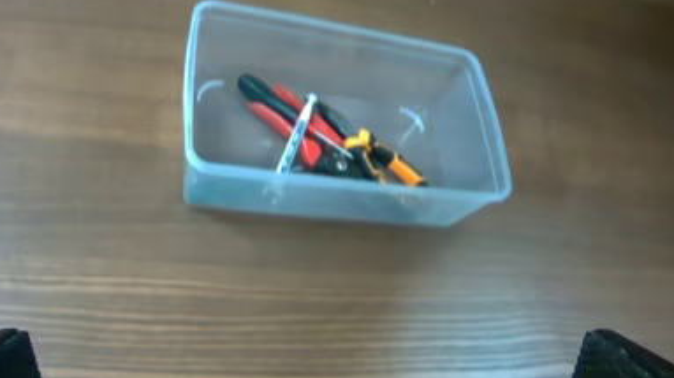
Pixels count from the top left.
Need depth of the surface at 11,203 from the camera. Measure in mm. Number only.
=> 474
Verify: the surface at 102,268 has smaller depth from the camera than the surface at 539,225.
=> Yes.
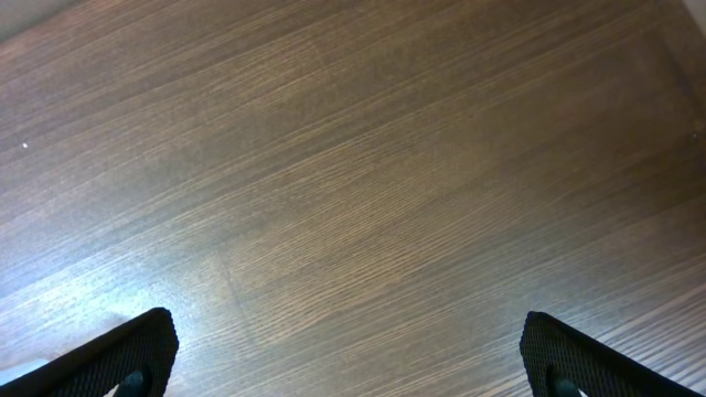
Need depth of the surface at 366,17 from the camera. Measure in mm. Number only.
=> 338
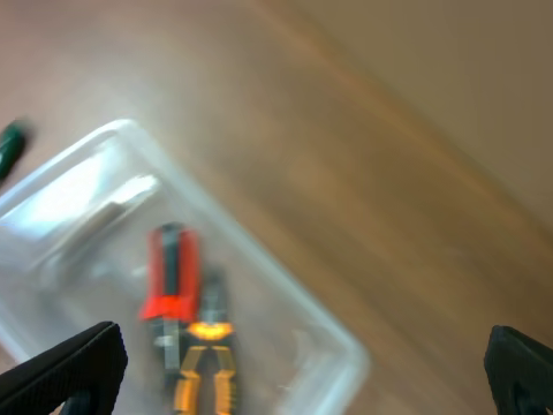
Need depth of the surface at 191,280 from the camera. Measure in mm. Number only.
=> 393
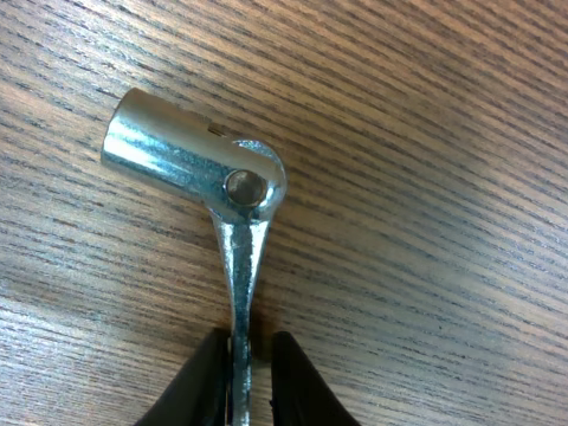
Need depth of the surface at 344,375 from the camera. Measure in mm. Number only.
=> 106
